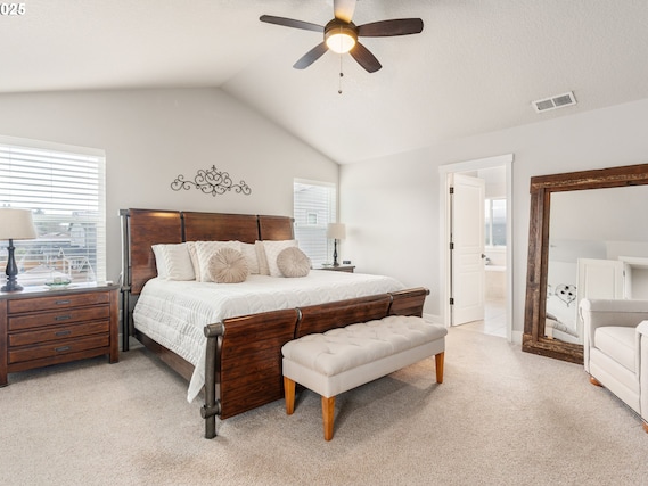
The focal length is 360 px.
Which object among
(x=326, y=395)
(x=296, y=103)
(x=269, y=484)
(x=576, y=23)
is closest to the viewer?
(x=269, y=484)

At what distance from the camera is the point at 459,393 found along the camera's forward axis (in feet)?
9.03

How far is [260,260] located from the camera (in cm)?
438

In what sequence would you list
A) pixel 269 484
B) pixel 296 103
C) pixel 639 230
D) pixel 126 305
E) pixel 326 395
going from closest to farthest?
1. pixel 269 484
2. pixel 326 395
3. pixel 639 230
4. pixel 126 305
5. pixel 296 103

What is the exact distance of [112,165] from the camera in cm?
404

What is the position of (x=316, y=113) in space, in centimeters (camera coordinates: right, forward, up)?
(-10, 484, 176)

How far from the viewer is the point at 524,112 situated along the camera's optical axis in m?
3.76

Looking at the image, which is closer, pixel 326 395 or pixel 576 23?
pixel 326 395

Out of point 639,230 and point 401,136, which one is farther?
point 401,136

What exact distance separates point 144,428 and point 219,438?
531mm

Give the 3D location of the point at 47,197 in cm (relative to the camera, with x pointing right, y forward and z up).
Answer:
(-276, 370, 46)

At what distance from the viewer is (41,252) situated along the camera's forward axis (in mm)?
3676

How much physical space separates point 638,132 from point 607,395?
2.39m

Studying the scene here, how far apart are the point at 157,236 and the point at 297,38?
8.61 ft

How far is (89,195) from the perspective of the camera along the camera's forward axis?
155 inches

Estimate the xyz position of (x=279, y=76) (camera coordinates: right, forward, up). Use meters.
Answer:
(-0.52, 4.27, 1.98)

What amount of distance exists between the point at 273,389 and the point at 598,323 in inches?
103

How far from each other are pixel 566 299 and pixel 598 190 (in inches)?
44.9

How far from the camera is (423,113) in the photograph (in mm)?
4262

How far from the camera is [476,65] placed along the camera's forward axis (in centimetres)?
333

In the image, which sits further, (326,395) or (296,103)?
(296,103)

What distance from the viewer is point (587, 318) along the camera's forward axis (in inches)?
112

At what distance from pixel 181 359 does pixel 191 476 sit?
1084 millimetres
